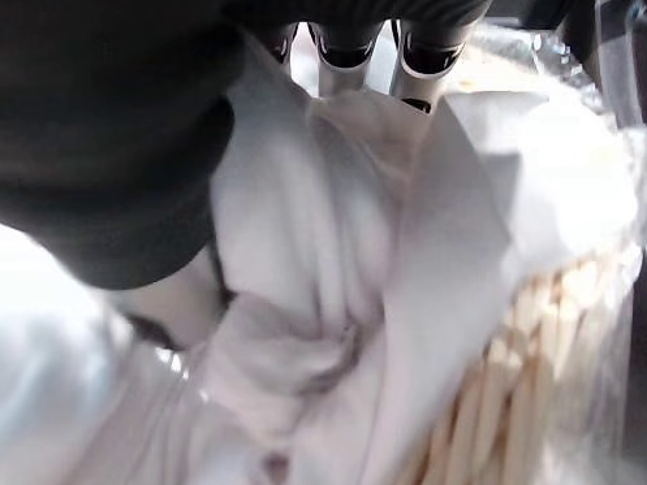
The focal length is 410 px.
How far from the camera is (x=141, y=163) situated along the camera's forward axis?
0.227 ft

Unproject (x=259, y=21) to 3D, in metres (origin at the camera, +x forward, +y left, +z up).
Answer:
(0.070, 0.011, 0.037)

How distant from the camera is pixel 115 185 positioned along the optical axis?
0.230 ft

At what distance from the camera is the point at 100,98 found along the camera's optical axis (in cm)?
5.6

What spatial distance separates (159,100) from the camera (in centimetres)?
6.2

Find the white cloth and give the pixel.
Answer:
(323, 254)

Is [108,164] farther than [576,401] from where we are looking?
No

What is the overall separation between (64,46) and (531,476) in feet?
0.461

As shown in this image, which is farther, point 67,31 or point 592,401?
point 592,401

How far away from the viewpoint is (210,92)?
0.069 metres

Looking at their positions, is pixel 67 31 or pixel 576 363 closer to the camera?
pixel 67 31

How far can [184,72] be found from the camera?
62 millimetres

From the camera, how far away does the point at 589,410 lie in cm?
15.7

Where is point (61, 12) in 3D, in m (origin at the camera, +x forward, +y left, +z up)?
(0.045, 0.029, 0.026)

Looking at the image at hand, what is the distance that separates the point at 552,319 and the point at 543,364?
1.4 centimetres

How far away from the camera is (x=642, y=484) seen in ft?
0.555
